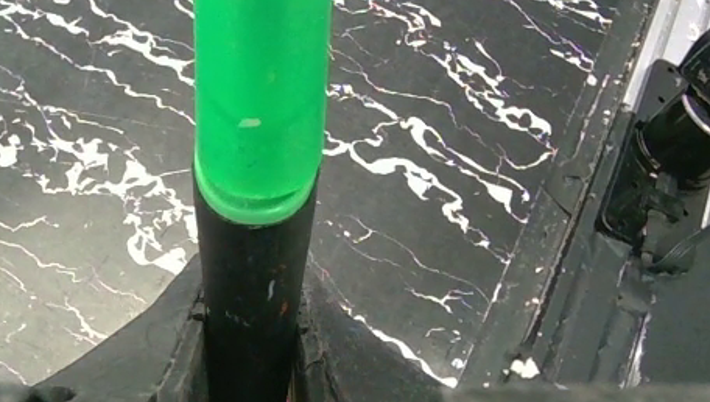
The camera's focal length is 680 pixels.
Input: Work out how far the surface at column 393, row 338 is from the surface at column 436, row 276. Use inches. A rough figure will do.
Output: 2 inches
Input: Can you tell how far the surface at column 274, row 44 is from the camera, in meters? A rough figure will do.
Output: 0.07 meters
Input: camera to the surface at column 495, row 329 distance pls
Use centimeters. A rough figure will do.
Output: 45 centimeters
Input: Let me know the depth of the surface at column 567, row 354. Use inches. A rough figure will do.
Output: 18 inches
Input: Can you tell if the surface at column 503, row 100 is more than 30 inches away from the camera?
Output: no
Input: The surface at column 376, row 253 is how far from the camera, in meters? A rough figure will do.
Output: 0.45 meters
